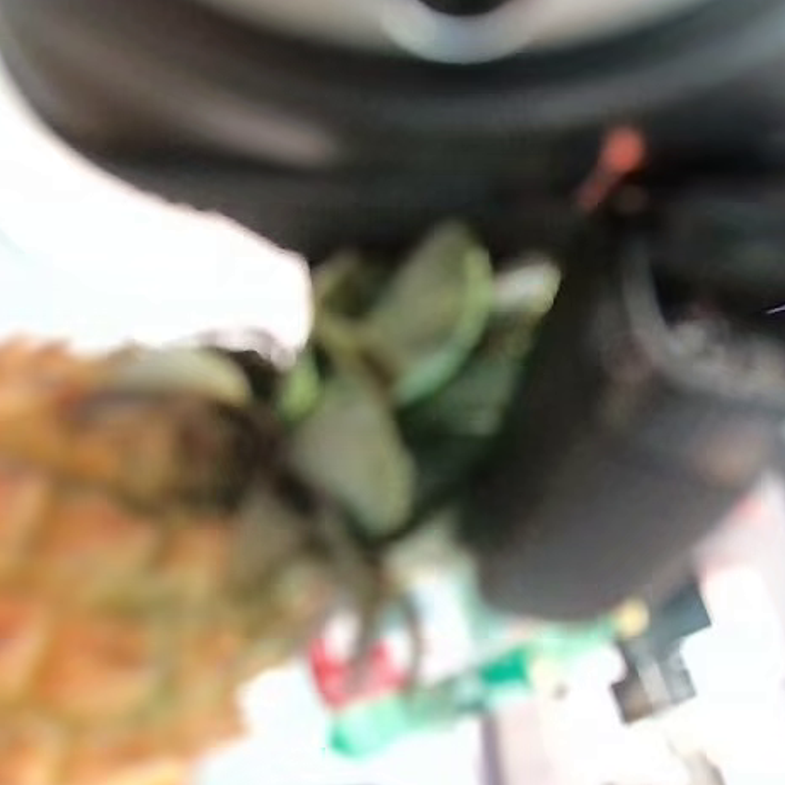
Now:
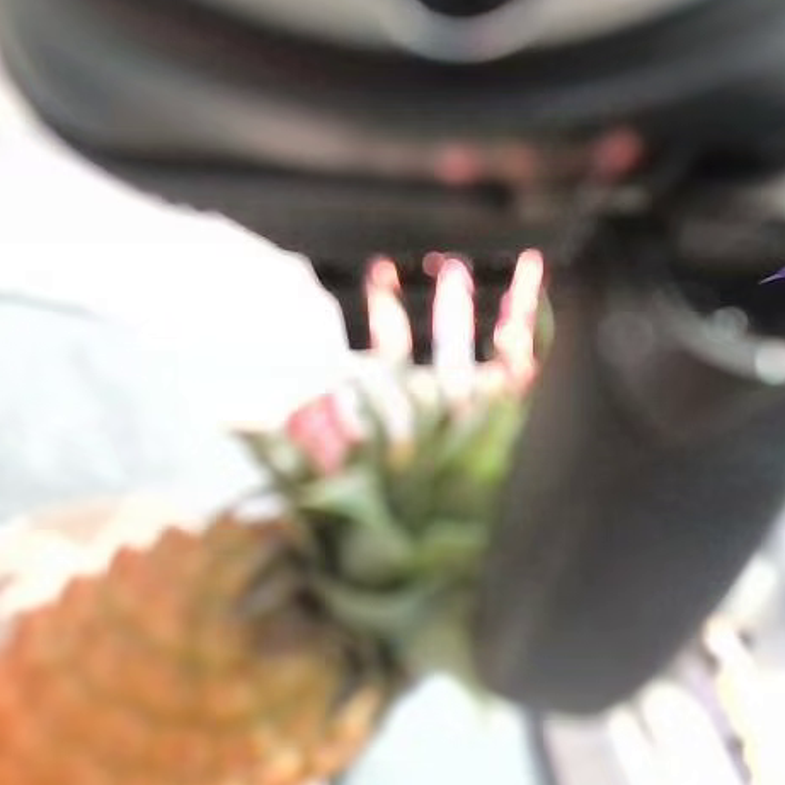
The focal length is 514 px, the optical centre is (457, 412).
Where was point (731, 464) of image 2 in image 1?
on the gripper
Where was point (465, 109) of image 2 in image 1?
on the gripper
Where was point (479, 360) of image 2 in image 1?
moved
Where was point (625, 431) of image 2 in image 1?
on the gripper
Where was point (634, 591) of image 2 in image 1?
on the gripper
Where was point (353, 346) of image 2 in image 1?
moved
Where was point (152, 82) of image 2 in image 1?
on the gripper
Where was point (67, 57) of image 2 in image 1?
on the gripper
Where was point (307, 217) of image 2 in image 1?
on the gripper
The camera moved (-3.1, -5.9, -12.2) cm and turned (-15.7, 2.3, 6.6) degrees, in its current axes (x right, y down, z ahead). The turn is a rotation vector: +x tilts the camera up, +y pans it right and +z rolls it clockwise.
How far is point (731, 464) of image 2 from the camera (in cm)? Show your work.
Same point in image 1: it moves with the camera, so can't triangulate
Depth by eye ≈ 6.0 cm
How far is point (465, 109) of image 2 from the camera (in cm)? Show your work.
Same point in image 1: it moves with the camera, so can't triangulate
Depth by eye ≈ 4.7 cm
